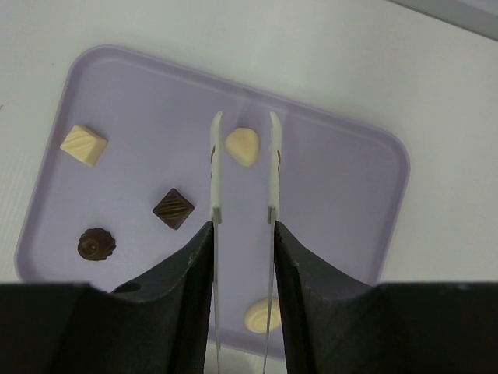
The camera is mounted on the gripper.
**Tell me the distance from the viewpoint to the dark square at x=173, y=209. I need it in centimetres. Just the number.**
25.5

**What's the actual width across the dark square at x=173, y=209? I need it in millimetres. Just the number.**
25

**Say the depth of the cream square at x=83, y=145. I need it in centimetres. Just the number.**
25.0

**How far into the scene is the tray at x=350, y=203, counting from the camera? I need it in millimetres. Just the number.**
279

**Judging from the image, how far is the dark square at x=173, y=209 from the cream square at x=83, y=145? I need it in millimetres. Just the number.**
90

